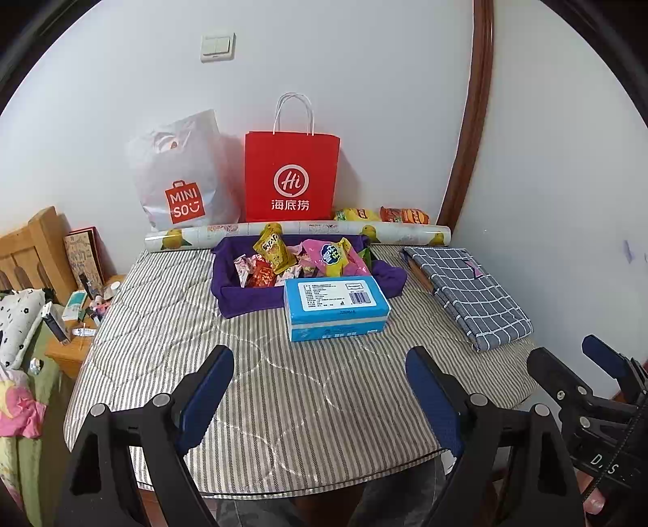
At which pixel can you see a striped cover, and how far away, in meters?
(284, 384), 0.310 meters

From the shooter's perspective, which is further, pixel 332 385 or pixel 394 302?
pixel 394 302

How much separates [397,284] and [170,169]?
1.807 feet

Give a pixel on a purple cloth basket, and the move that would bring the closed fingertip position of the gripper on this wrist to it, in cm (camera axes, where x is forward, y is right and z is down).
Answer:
(226, 283), offset (27.8, -16.0, -3.1)

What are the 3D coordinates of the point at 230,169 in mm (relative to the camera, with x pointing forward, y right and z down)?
(604, -246, -309)

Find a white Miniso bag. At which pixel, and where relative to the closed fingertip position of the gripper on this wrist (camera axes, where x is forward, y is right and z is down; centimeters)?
(181, 178), offset (33.8, -31.4, -26.8)

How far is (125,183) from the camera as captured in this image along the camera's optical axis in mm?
532

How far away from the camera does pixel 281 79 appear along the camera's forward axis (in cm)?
47.6

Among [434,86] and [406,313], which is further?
[434,86]

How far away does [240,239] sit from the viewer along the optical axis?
21.85 inches

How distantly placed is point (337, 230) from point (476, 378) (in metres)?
0.46

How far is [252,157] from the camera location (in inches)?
20.09

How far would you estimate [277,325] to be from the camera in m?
0.40

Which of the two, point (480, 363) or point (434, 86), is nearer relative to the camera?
point (480, 363)

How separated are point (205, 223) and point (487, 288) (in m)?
0.71

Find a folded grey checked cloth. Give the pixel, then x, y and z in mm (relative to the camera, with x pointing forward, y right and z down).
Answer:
(470, 288), at (514, 359, 15)

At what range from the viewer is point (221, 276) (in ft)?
1.37

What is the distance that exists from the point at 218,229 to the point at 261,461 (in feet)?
1.60

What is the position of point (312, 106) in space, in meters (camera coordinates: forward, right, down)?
(0.543, -0.018, -0.466)

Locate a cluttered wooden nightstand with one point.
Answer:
(72, 320)

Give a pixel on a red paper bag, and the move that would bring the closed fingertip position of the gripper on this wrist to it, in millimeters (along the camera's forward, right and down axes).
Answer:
(290, 178), offset (432, -71, -282)

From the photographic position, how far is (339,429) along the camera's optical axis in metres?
0.26

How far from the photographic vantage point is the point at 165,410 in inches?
2.45
